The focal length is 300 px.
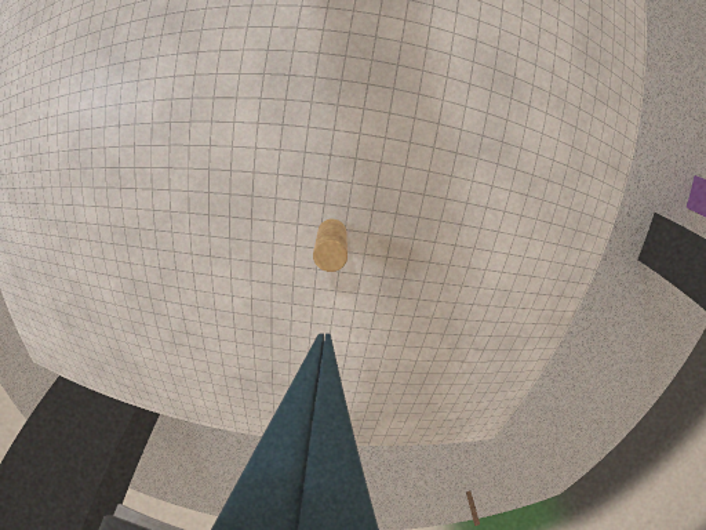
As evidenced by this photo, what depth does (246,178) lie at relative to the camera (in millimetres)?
211

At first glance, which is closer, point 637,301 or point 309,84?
point 309,84

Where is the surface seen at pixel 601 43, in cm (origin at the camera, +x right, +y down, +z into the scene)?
(23.0, -20.5, 15.4)

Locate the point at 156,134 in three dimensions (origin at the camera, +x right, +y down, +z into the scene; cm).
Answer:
(-15.6, -10.4, 18.8)

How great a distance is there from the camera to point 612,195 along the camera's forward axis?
8.72 inches

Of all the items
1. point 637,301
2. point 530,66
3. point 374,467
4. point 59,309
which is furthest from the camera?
point 374,467

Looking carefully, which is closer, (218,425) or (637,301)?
(218,425)

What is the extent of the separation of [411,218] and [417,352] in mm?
141

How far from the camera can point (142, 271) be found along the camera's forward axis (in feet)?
0.79

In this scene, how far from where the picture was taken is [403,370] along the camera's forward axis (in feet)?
0.99

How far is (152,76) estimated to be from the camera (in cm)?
16.7

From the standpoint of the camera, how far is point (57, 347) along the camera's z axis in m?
0.29

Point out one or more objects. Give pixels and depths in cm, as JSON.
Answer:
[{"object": "cylinder", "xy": [331, 246], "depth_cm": 18.9}]

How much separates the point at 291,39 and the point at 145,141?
0.14 meters

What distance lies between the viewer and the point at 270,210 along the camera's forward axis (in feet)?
0.73

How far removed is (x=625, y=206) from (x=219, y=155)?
5.884 ft

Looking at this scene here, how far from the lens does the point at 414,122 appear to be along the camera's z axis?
197 mm

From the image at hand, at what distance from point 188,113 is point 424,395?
1.203ft
